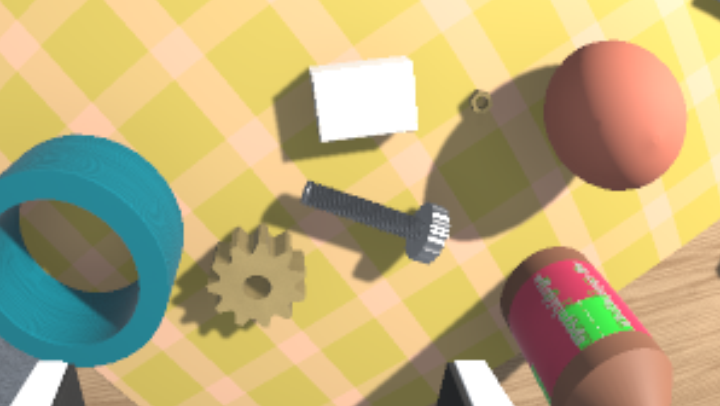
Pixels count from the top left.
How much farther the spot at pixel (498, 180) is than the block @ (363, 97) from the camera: 1.7 in.
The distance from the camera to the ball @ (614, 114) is 8.3 in.
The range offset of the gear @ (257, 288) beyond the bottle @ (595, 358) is 2.0 in.
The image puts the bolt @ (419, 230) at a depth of 10.5 in.
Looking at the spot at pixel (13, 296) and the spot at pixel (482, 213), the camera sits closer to the spot at pixel (13, 296).
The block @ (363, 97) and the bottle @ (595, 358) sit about 5.8 in from each other.
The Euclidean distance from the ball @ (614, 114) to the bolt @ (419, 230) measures 4.1 in.
